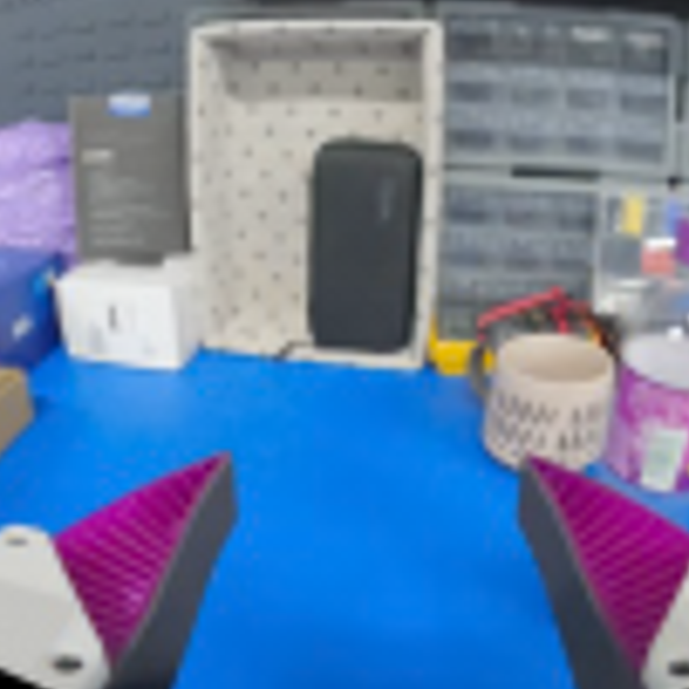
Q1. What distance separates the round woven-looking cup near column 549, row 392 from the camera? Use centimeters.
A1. About 40.4 centimeters.

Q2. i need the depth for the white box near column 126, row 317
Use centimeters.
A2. Around 59.9 centimeters.

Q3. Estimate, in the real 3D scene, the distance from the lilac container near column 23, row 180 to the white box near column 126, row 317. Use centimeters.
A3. I get 23.7 centimeters.

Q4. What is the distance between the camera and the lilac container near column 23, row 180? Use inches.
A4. The lilac container near column 23, row 180 sits about 25.1 inches away.

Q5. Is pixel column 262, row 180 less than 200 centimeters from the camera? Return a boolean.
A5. True

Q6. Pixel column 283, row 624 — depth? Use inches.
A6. Its depth is about 12.8 inches.

